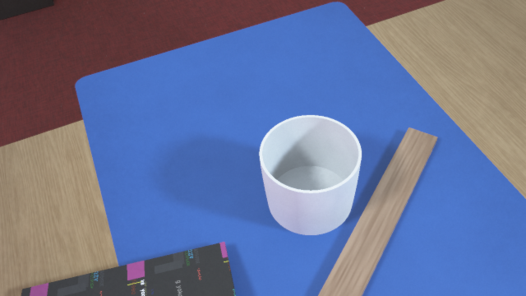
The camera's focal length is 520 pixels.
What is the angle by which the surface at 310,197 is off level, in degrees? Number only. 89
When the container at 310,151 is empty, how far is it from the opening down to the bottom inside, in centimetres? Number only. 5.7
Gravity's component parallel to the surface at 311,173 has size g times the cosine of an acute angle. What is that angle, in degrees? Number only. 90
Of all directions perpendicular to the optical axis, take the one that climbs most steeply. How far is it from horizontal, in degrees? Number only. 41
